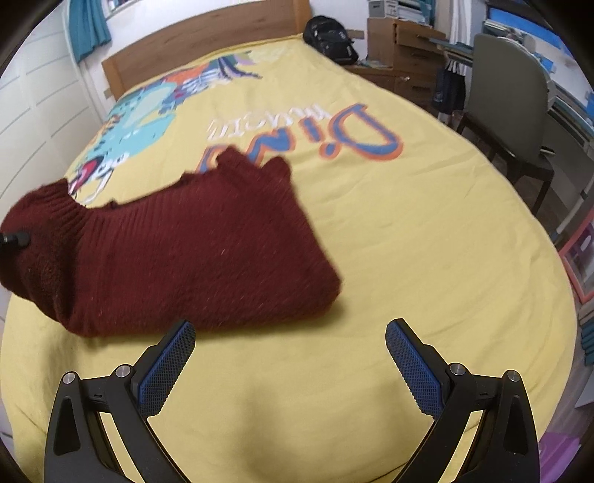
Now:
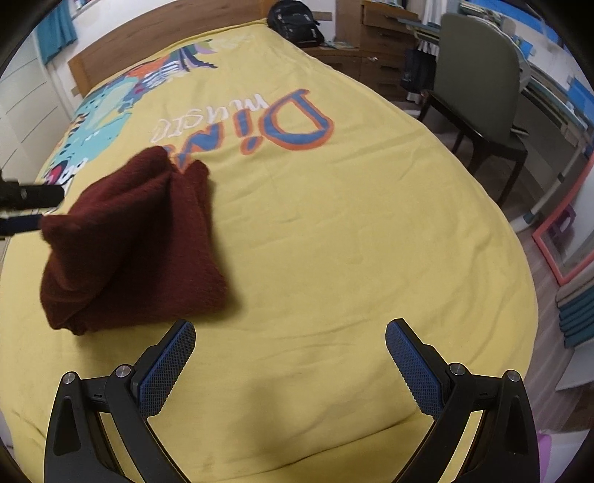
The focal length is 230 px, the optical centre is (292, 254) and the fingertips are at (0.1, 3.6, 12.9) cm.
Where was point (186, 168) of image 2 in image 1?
[265, 164]
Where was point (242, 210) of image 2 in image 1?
[335, 212]
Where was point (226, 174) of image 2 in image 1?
[308, 176]
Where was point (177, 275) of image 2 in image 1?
[276, 273]
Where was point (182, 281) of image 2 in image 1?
[284, 280]
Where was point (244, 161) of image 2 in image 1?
[324, 165]
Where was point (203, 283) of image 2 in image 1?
[317, 282]
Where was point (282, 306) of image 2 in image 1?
[387, 310]
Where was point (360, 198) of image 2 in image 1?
[440, 209]
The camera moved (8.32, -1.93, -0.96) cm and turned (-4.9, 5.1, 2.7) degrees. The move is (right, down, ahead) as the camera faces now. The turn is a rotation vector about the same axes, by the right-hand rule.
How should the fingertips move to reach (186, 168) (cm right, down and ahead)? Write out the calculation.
In image 1: (265, 164)
Lens distortion: too large to triangulate
Estimated depth: about 25.8 cm
Right of the camera: about -13.6 cm
Down from the camera: about -11.0 cm
From the fingertips = (right, down, depth) - fingertips = (-13.6, -11.0, 25.8) - (0.1, 3.6, 12.9) = (-13.7, -14.6, 12.9) cm
Would the fingertips close on that exact spot? no
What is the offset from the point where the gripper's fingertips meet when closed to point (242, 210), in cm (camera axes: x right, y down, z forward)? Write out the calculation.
In image 1: (335, 212)
Lens distortion: small
Corrected for the turn = (335, 212) rotated by (4.9, -5.1, -2.7) degrees = (312, 190)
Disparity in x = 312 - 242 = 70 px
Pixels from centre = 312 - 292 = 20 px
Depth = (focal length * move right - pixels from centre * move ahead) / disparity = (230 * 8.32 - 20 * (-0.96)) / 70 = (1913.6 - (-19.2)) / 70 = 1932.8 / 70 = 27.6 cm
Right of the camera: about -6.2 cm
Down from the camera: about -5.4 cm
From the fingertips = (right, down, depth) - fingertips = (-6.2, -5.4, 27.6) - (0.1, 3.6, 12.9) = (-6.3, -9.0, 14.7) cm
Would the fingertips close on that exact spot? no
